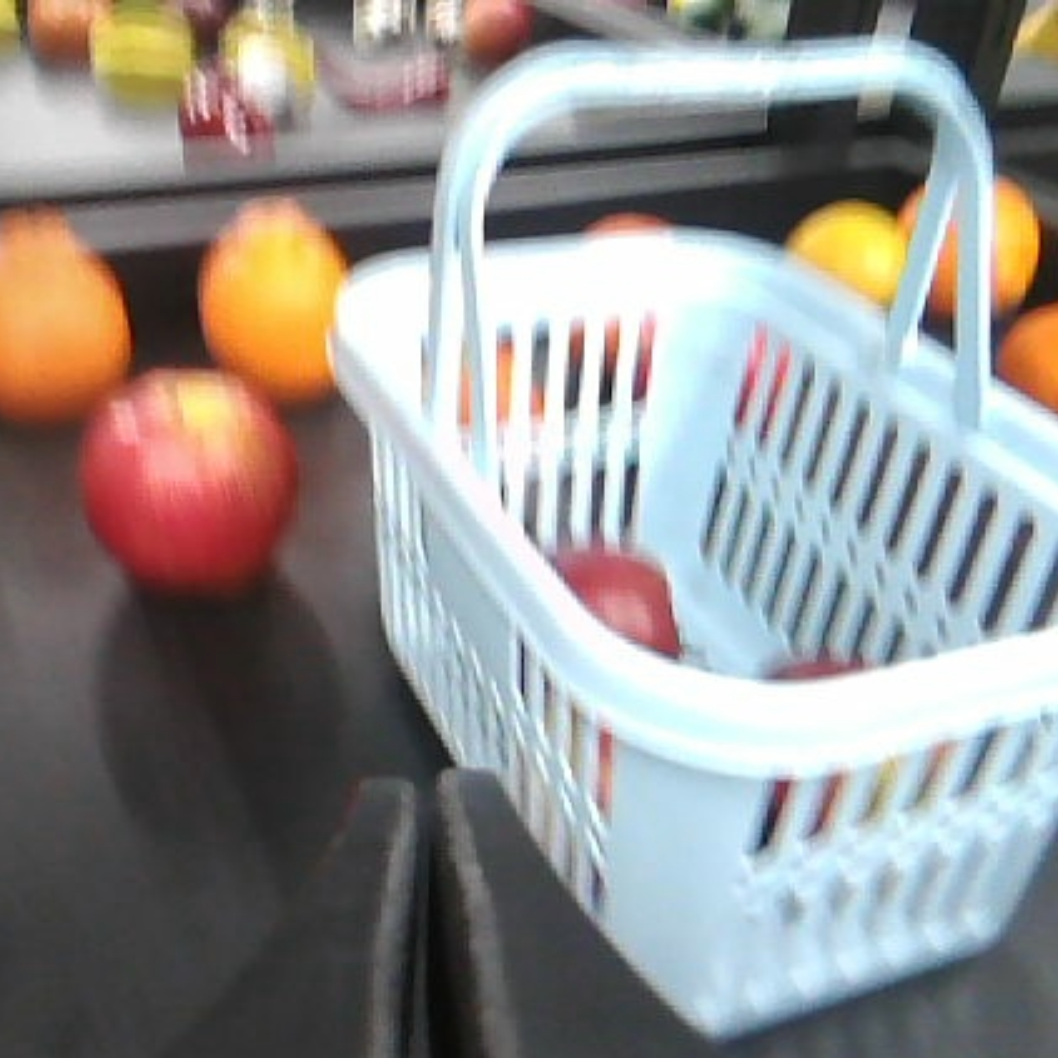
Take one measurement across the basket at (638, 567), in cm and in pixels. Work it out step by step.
Physical span ≈ 22.0 cm
Opposite edges: (418, 694), (986, 368)
Span in the image = sqrt((986 - 418)^2 + (694 - 368)^2) = 655 px
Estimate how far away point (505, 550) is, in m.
0.317
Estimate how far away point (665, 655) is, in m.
0.437
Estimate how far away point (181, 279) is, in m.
0.747
